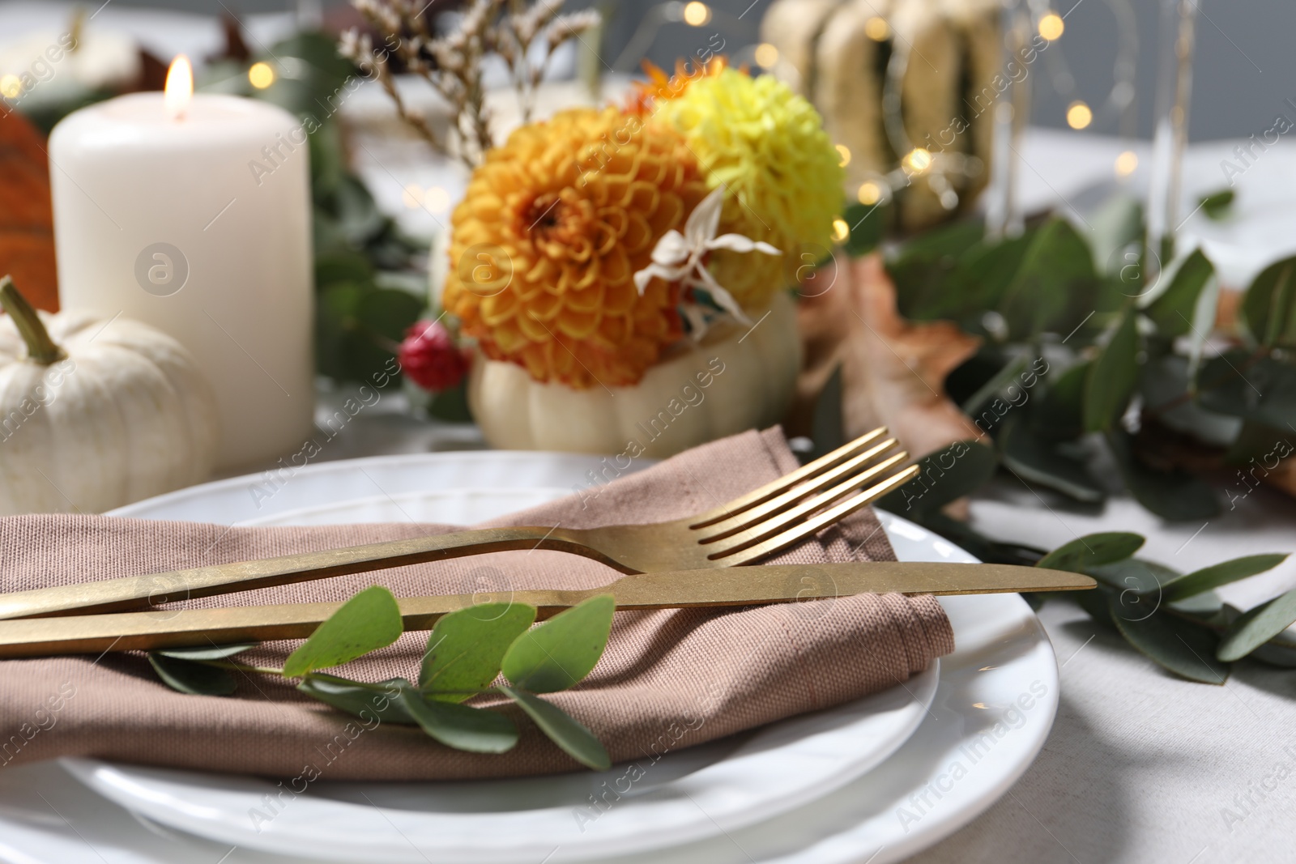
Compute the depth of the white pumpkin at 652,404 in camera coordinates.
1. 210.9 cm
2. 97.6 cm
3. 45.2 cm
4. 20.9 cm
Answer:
3
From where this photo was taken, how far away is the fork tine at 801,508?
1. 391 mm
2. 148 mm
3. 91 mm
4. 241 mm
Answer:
1
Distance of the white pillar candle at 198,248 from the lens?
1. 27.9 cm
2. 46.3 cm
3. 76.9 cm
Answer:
2
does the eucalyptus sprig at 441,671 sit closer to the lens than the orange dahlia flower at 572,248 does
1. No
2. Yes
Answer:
2
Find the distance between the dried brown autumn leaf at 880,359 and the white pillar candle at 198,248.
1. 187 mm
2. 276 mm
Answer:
1
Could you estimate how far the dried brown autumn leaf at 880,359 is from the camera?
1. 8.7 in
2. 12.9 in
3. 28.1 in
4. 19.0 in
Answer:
4
